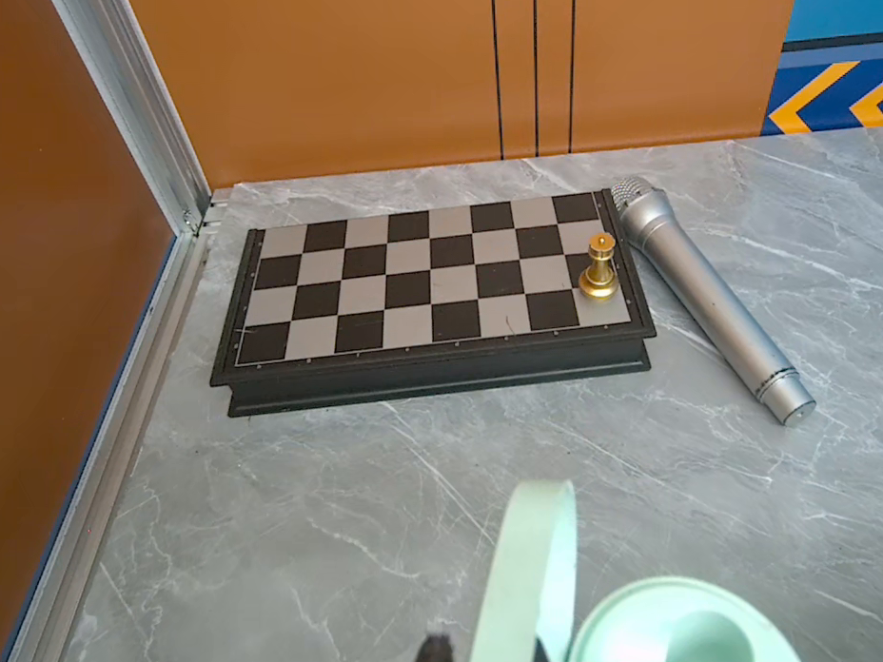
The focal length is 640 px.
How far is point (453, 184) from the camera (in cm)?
64.0
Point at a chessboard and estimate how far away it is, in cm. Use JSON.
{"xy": [438, 301], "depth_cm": 48.4}
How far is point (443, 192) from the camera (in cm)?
63.2
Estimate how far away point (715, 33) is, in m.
0.61
